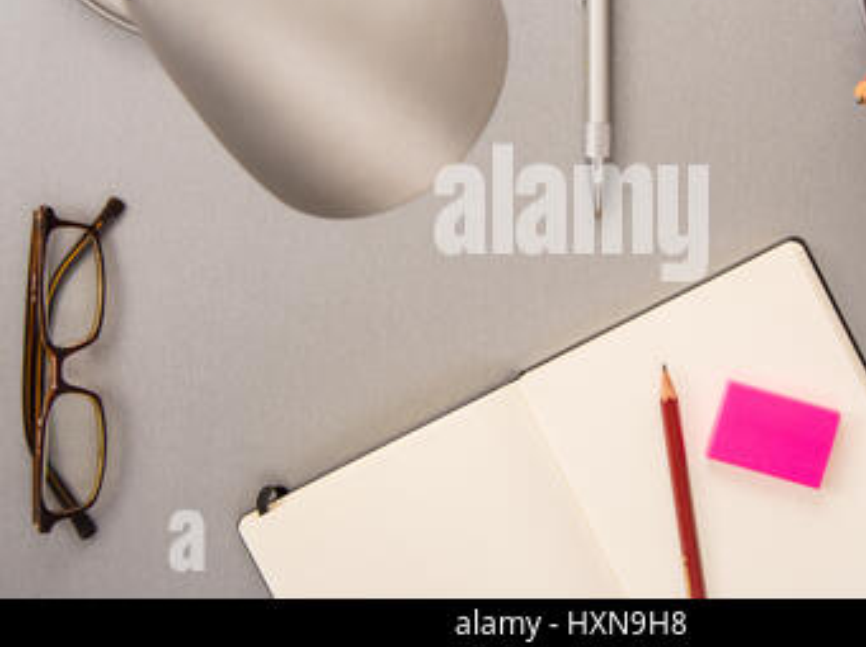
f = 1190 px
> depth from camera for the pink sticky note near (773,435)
0.503m.
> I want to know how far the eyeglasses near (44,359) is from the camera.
0.527m.
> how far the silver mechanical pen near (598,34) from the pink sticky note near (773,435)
0.185m.
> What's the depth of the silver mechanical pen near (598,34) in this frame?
0.501m.
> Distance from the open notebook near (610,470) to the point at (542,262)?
0.094m.
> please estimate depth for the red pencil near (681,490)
0.502m.
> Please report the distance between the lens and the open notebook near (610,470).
0.511m.
